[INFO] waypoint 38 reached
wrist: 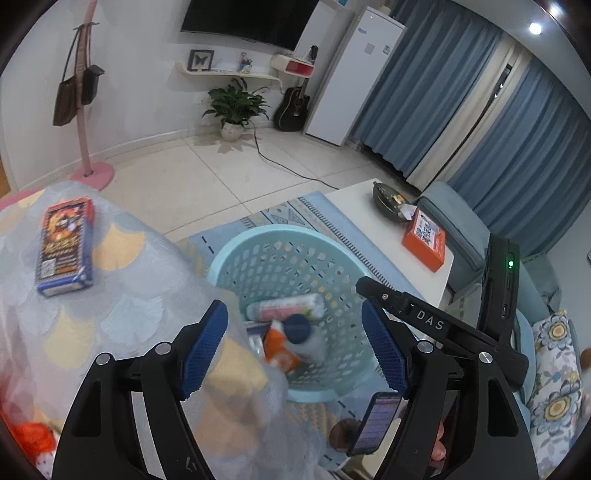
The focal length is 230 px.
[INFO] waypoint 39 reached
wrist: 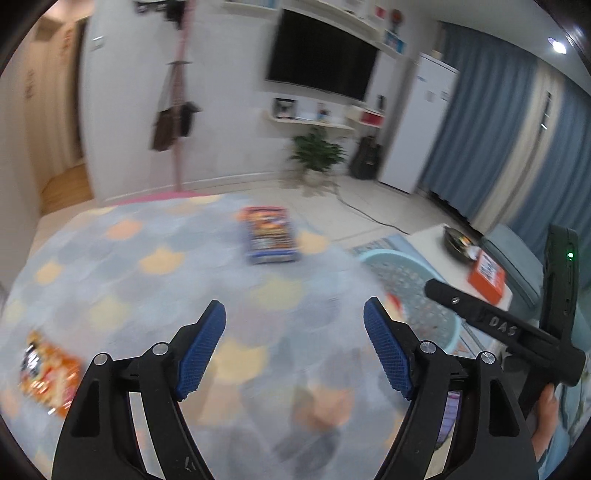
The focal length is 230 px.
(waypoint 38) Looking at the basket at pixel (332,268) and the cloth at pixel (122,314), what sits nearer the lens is the cloth.
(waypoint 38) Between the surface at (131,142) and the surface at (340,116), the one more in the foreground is the surface at (131,142).
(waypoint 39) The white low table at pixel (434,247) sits 1.02 m from the camera.
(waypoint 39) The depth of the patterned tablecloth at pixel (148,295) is 0.20 m.
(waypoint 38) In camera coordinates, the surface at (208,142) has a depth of 1.63 m.
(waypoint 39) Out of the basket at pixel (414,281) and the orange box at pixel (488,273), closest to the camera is the basket.
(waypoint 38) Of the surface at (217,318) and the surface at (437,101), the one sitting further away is the surface at (437,101).
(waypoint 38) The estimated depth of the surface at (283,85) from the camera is 1.85 m.
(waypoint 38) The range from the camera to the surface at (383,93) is 2.02 m.
